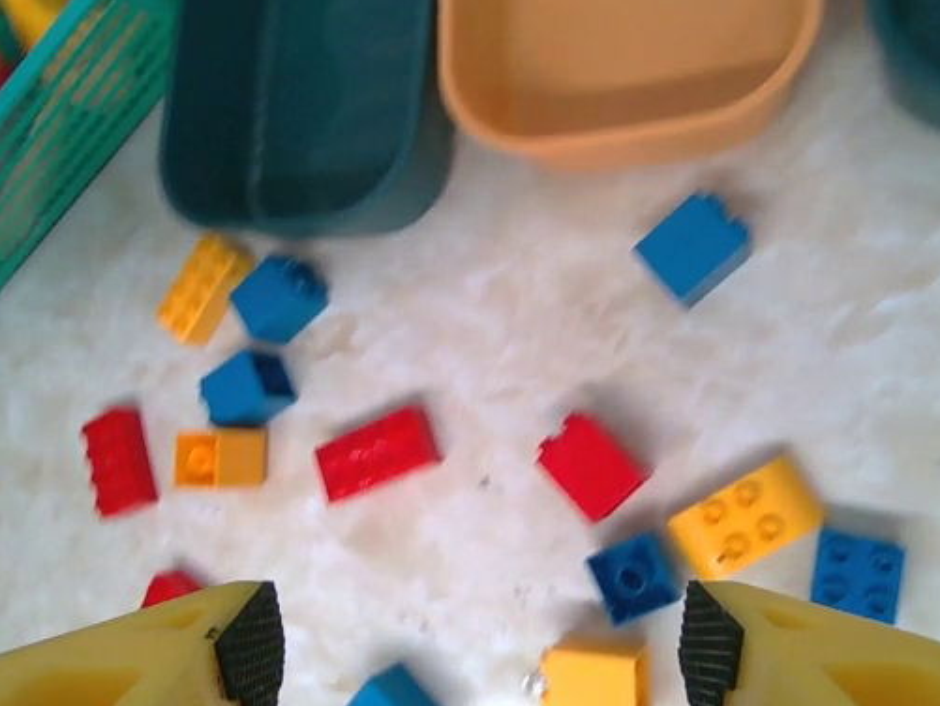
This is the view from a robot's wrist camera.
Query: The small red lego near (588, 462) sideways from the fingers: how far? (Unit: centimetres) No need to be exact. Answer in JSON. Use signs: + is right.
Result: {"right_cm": 5}
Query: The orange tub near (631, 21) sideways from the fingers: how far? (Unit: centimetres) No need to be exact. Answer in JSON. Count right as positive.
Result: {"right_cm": 8}
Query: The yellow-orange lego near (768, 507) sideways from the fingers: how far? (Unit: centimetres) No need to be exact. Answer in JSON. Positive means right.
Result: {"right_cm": 12}
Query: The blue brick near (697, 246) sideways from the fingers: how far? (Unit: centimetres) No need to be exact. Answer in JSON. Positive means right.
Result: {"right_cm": 10}
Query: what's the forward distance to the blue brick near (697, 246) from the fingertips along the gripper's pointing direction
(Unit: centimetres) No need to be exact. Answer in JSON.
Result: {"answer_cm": 24}
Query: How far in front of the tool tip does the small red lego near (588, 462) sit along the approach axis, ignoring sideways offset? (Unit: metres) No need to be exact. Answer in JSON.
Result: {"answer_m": 0.20}
